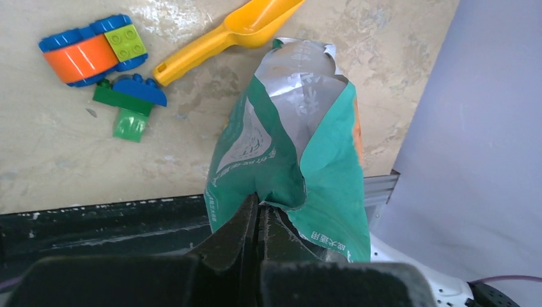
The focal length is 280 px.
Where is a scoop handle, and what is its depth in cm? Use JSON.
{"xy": [209, 45], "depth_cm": 35.3}
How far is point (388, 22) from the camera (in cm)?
51.3
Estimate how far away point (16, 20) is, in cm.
28.1
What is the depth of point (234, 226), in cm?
10.0
